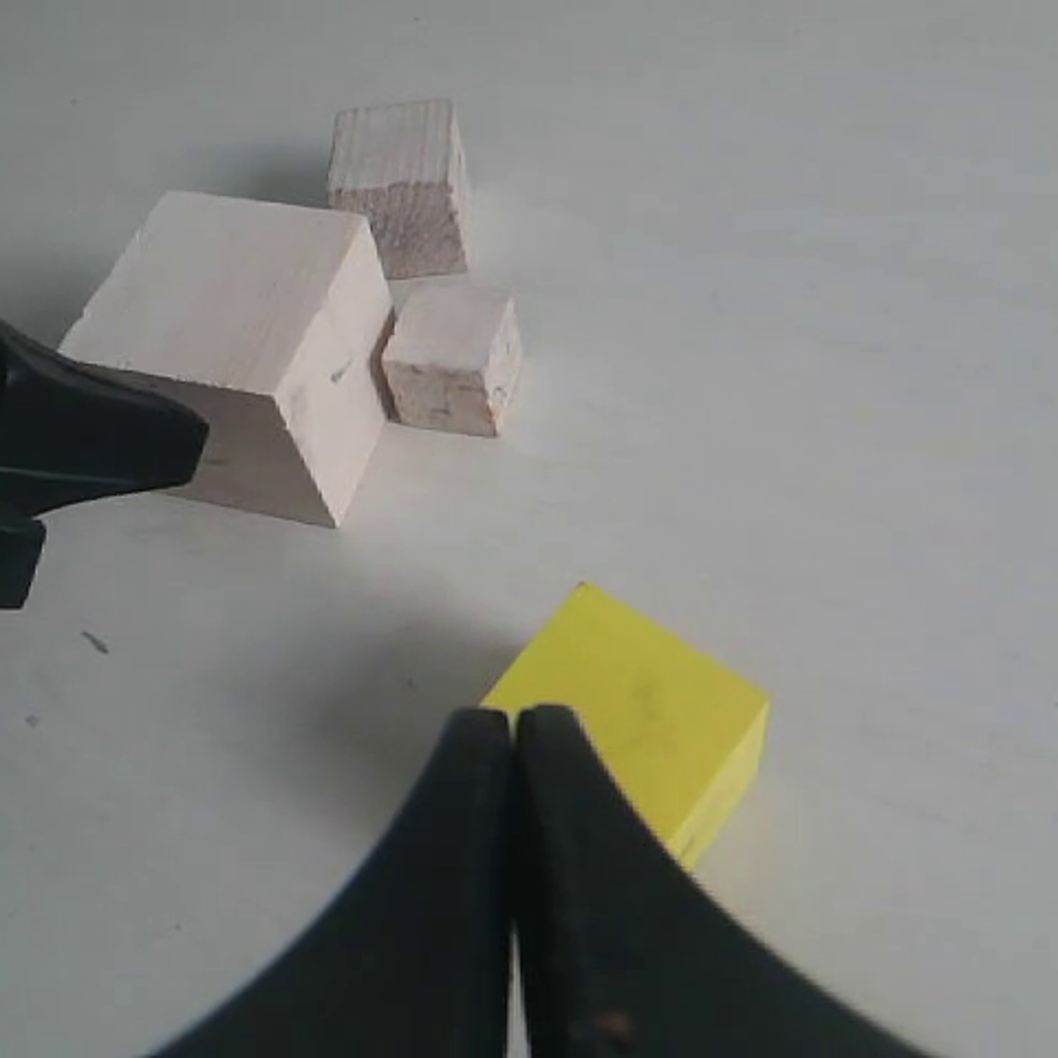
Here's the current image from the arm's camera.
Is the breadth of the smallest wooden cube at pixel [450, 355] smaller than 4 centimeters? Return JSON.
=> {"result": false}
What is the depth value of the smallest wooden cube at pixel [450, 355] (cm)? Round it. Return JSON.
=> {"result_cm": 38}
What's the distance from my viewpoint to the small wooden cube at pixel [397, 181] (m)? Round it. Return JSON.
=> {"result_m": 0.42}
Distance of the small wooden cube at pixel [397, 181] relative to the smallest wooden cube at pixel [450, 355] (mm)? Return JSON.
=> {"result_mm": 83}
